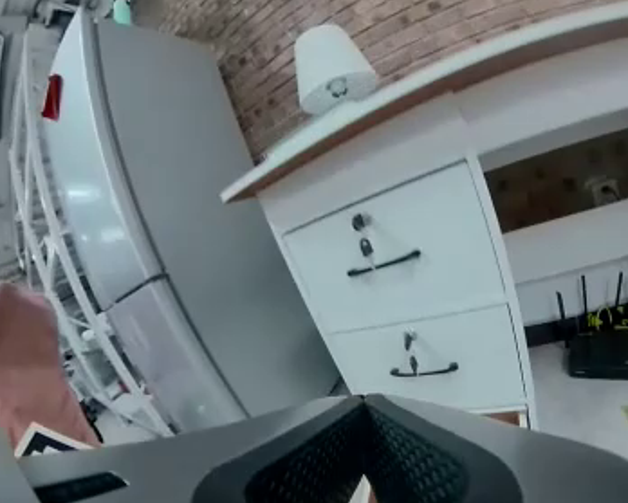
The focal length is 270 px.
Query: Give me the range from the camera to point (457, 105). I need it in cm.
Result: 24.9 centimeters
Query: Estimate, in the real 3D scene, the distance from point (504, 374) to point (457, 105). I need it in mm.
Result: 363 millimeters
